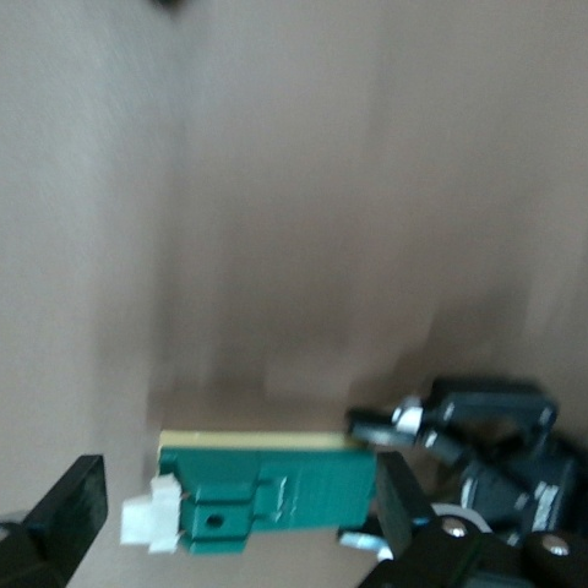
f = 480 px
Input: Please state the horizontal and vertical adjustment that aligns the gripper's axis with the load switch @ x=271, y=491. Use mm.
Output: Move the gripper 10 mm right and 55 mm down.
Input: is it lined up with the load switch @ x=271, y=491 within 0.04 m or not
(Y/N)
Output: N
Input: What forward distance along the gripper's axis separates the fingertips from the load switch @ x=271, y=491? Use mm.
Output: 82 mm ahead.
